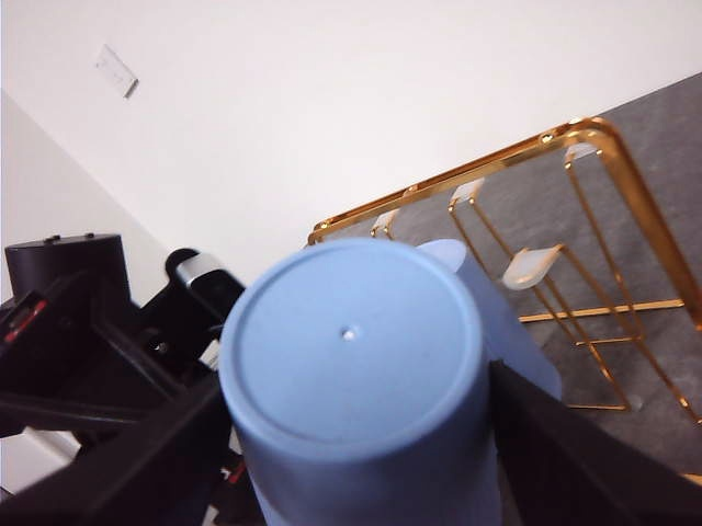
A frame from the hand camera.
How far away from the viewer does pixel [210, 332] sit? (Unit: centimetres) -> Roughly 24.2 centimetres.
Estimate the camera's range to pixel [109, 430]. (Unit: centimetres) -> Roughly 18.7 centimetres.
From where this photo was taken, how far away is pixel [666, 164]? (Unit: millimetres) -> Roughly 449 millimetres.
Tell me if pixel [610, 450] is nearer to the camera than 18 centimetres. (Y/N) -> Y.
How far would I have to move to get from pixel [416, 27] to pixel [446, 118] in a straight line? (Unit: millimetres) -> Roughly 133 millimetres.
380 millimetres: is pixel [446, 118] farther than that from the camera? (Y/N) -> Y.
